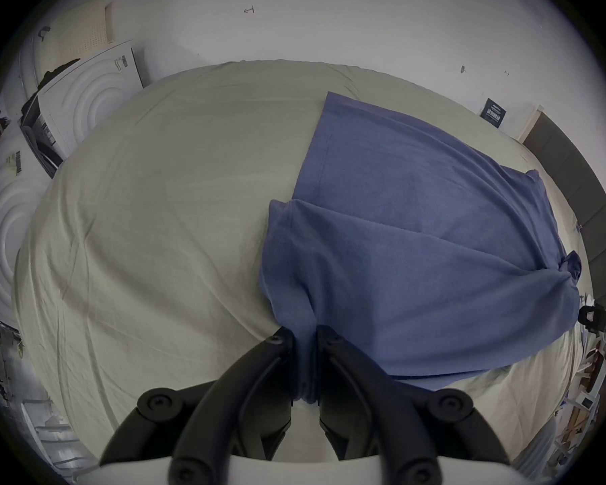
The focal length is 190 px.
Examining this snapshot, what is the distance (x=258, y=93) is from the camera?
0.868 feet

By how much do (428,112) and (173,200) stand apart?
49.2 centimetres

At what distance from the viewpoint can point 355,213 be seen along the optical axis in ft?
0.53

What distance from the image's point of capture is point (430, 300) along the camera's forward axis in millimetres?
139

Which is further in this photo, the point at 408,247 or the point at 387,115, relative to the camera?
the point at 387,115

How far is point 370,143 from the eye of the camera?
0.646ft

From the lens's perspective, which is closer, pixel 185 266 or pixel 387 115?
pixel 185 266

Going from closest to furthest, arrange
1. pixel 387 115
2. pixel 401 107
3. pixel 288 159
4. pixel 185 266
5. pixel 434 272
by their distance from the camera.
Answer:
pixel 185 266, pixel 434 272, pixel 288 159, pixel 387 115, pixel 401 107

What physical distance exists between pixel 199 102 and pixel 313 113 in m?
0.22

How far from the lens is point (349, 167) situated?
17.8 centimetres

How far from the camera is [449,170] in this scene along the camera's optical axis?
0.20 meters

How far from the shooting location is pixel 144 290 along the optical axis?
0.11m

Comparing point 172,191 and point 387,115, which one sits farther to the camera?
point 387,115

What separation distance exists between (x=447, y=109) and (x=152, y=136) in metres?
0.70

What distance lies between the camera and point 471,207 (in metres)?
0.18

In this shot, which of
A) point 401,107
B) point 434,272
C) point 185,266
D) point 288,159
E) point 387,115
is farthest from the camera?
point 401,107

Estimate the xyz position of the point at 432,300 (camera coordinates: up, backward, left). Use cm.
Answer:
(-5.1, -13.9, -11.4)

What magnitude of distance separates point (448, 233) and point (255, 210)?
190 millimetres

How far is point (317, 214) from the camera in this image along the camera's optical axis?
145 millimetres

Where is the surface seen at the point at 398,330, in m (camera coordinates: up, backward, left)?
(-0.071, -0.133, -0.078)

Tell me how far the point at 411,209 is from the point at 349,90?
0.31 metres

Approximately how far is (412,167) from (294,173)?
139mm

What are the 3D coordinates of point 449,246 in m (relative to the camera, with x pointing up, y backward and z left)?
(-0.004, -0.151, -0.142)
